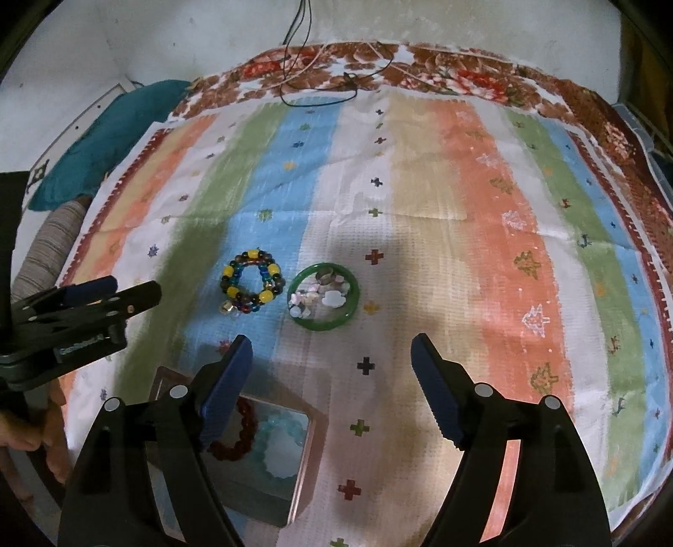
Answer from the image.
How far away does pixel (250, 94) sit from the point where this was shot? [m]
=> 0.572 m.
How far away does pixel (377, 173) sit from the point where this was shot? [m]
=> 0.334 m.
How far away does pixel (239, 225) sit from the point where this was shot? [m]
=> 0.324 m.
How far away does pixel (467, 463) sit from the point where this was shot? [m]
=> 0.046 m.
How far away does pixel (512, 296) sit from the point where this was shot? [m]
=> 0.230 m.
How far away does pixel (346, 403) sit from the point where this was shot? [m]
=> 0.203 m.
